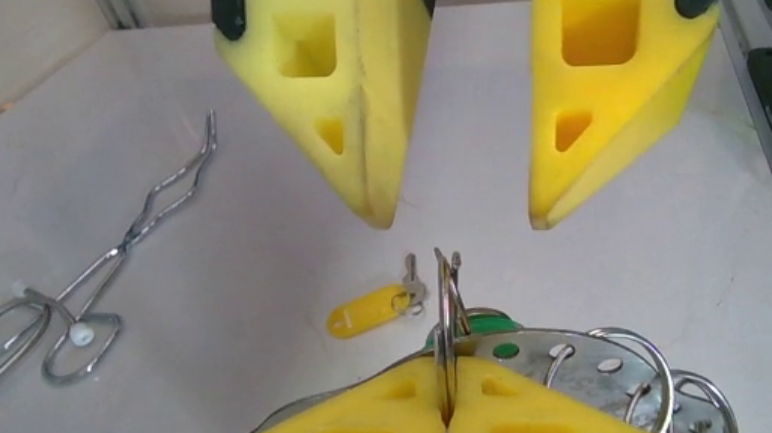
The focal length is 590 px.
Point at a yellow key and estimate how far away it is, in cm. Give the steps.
Location: (373, 311)
Edges: (340, 338), (418, 279)
Apparent span = sqrt((418 - 340)^2 + (338 - 279)^2) = 98 px
True span: about 5.4 cm
Distance = focal length * true span / apparent span = 590 * 5.4 / 98 = 32.5 cm
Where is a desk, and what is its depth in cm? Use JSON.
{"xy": [261, 400], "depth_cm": 29.6}
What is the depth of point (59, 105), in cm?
59.7
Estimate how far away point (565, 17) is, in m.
0.086
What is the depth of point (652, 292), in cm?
31.0
